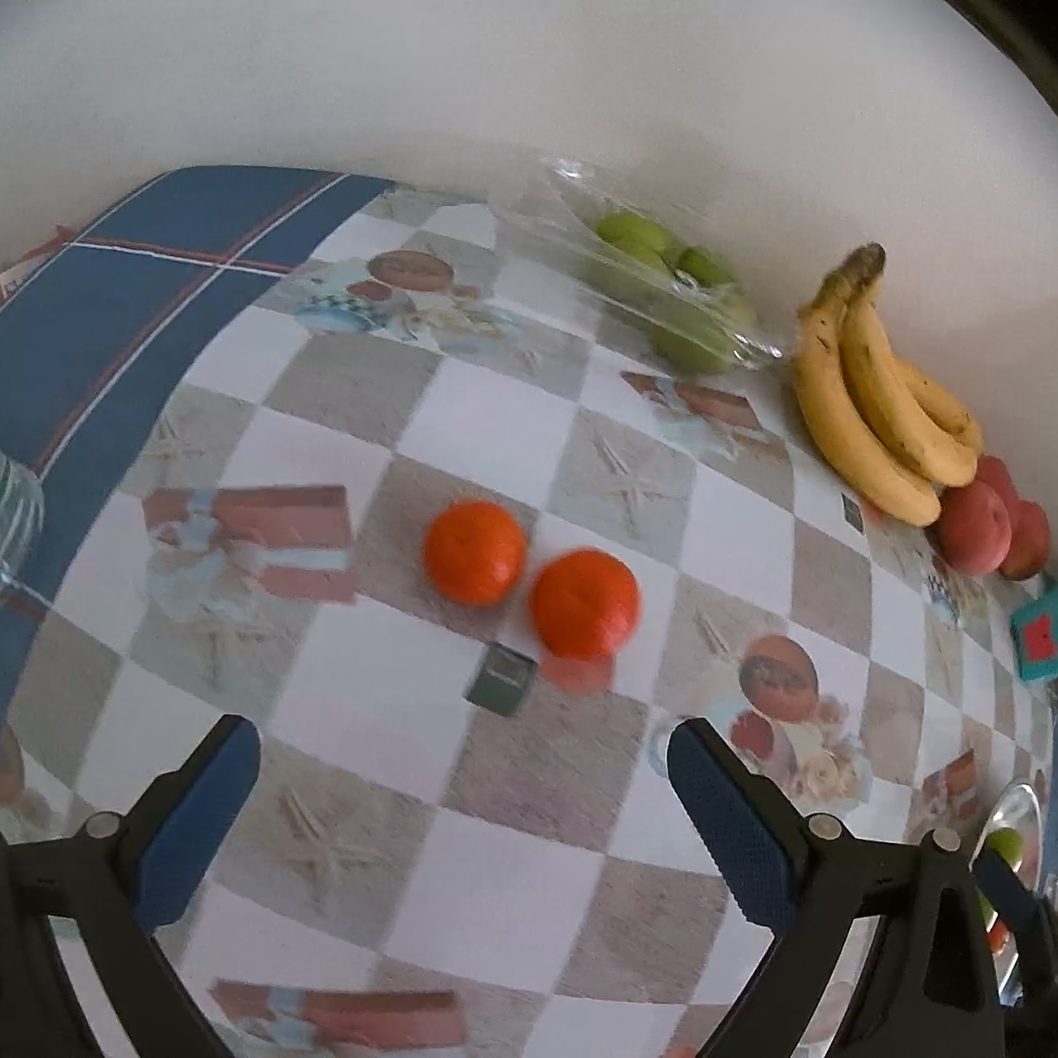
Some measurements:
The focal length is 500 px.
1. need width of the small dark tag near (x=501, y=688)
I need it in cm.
2.1 centimeters
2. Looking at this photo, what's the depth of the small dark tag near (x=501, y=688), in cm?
17.8 centimeters
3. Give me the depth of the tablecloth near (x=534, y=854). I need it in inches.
6.2 inches
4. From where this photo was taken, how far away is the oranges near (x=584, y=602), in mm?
161 millimeters
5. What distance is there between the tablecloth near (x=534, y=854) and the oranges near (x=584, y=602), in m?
0.092 meters
